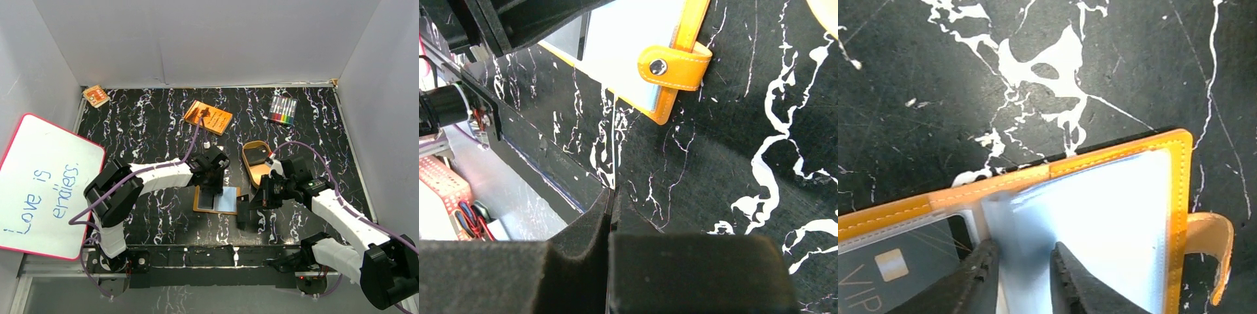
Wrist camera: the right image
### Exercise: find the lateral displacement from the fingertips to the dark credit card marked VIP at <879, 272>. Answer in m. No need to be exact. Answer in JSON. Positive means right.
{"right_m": -0.05}

